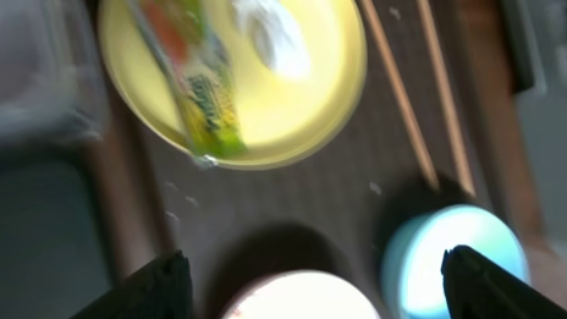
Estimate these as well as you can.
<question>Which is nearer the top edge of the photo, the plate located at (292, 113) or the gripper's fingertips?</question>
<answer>the plate located at (292, 113)</answer>
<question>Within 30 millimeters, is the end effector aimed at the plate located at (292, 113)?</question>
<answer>no</answer>
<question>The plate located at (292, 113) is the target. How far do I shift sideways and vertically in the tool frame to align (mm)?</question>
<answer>left: 16 millimeters and down: 52 millimeters</answer>
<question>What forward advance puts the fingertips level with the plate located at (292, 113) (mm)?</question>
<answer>208 millimeters</answer>
